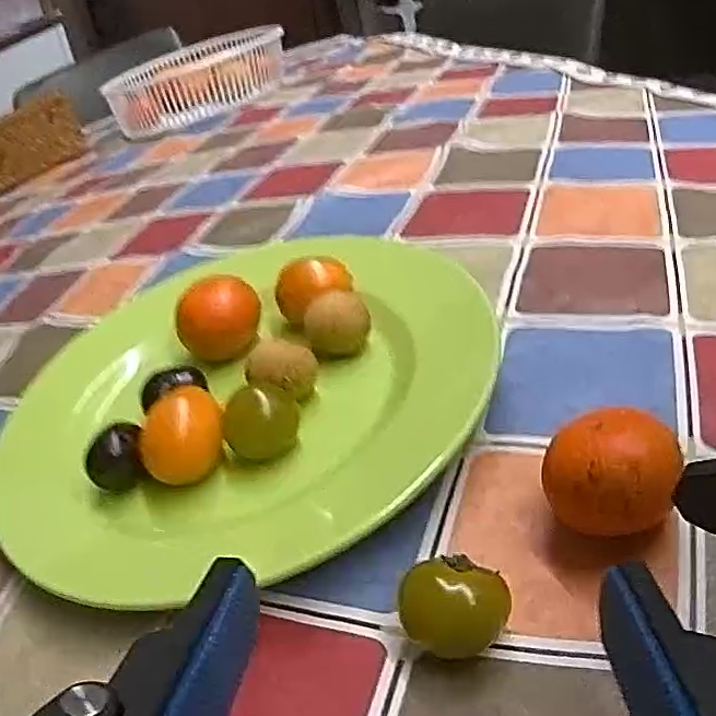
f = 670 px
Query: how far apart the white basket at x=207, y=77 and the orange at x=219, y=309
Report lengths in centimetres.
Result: They're about 62.6 centimetres apart.
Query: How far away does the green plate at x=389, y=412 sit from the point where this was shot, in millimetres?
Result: About 243 millimetres from the camera.
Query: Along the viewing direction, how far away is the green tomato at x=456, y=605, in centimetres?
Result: It's about 16.0 centimetres away.
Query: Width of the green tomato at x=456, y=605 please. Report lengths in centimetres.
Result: Maybe 2.8 centimetres.
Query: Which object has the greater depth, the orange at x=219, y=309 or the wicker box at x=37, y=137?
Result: That would be the wicker box.
